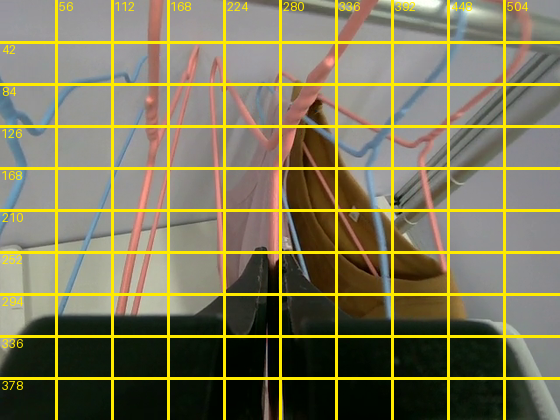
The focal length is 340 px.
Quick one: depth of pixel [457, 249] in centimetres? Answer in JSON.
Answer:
{"value_cm": 80.7}
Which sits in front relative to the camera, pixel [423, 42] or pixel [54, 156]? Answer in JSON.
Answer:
{"value": "pixel [54, 156]"}
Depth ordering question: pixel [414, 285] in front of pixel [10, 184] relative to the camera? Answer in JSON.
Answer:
{"value": true}
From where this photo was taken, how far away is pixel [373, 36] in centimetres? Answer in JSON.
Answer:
{"value_cm": 42.6}
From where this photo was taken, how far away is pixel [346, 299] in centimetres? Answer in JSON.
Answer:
{"value_cm": 36.1}
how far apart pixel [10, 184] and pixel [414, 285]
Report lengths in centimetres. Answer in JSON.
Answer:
{"value_cm": 47.2}
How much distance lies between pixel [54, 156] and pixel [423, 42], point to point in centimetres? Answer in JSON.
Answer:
{"value_cm": 49.9}
